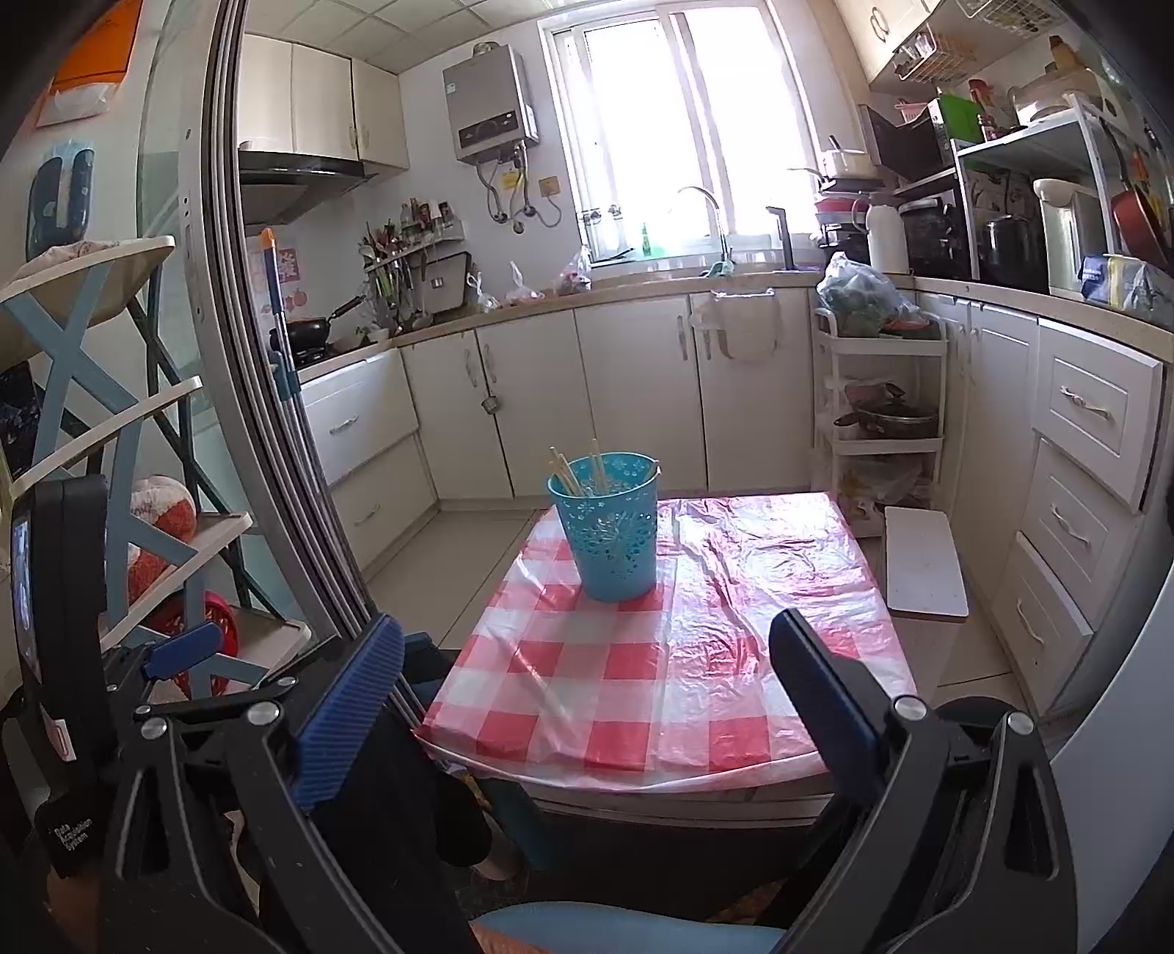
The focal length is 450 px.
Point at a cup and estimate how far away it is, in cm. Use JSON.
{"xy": [608, 525], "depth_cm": 50.2}
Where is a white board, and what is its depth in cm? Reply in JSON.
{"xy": [924, 561], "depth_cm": 69.5}
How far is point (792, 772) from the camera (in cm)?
29.1
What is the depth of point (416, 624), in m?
1.24
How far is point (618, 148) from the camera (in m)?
1.53
